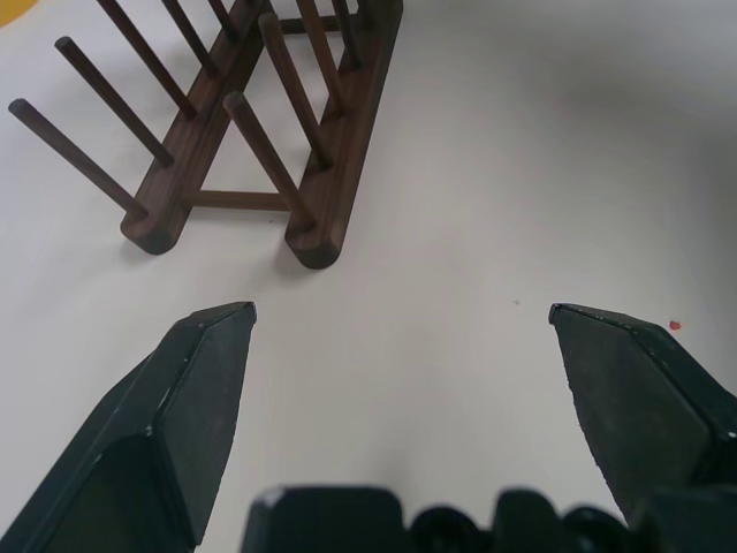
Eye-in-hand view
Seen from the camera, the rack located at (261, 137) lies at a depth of 15.0 centimetres.
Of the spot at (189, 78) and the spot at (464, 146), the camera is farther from the spot at (189, 78).
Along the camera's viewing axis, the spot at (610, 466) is 8.1 centimetres out.
